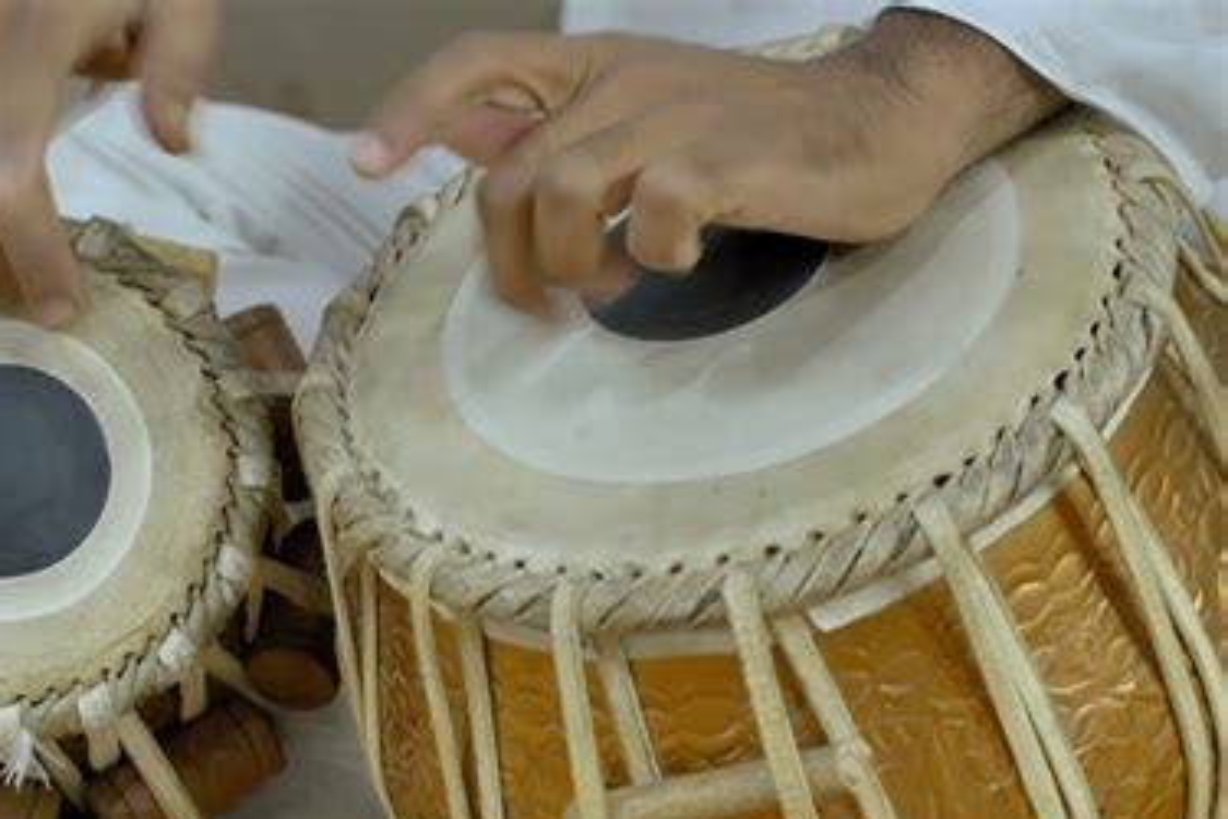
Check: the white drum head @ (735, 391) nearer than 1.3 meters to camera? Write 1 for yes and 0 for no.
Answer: 1
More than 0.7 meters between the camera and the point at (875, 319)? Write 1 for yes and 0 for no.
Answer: 1
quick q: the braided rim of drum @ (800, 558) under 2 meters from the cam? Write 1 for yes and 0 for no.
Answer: 1
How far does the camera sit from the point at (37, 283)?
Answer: 1.091 meters.
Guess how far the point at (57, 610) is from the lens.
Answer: 1.096 meters.
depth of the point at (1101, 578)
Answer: 0.966 meters.
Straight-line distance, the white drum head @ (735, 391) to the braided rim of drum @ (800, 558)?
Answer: 0.069 meters.
